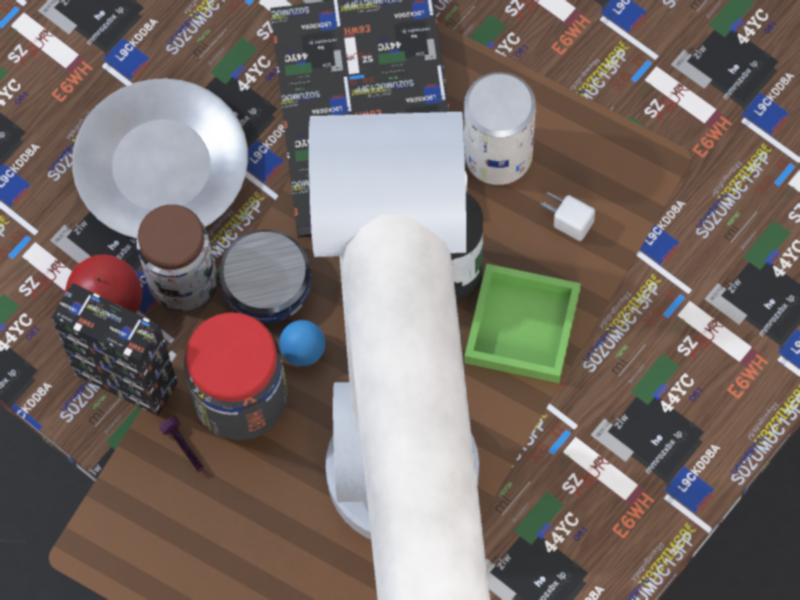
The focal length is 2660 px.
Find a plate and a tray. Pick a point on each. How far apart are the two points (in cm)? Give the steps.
Plate: at (159, 154), depth ≈ 258.5 cm
Tray: at (522, 323), depth ≈ 251.7 cm
Offset across the image ≈ 38.5 cm
Depth offset = 258.5 - 251.7 = 6.8 cm
Distance = √(offset across the image² + depth offset²) = √(38.5² + 6.8²) = 39.1 cm
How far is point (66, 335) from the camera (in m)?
2.39
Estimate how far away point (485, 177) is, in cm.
255.5
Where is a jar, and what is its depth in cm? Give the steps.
Position in the image: (235, 376)
Edges: (190, 387), (282, 364)
Apparent span = √((282 - 190)² + (387 - 364)²) = 95 px
Actual span ≈ 8.5 cm
Distance = focal length × actual span / apparent span = 2660 × 8.5 / 95 = 238.0 cm
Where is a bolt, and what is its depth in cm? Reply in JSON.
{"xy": [172, 430], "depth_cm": 247.7}
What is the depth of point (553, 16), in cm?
263.3
